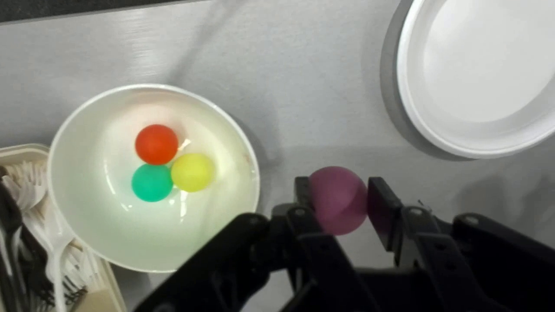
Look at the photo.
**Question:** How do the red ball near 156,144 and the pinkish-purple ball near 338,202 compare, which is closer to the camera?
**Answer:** the pinkish-purple ball

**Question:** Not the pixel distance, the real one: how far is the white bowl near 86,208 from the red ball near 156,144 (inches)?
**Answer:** ~3.6 inches

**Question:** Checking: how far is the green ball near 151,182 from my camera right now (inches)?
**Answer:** ~12.3 inches

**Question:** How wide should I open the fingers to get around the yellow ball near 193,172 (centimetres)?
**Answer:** ~4.3 centimetres

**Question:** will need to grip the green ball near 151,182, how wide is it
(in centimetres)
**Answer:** ~4.0 centimetres

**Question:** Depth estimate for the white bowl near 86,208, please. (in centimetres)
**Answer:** ~30.5 centimetres

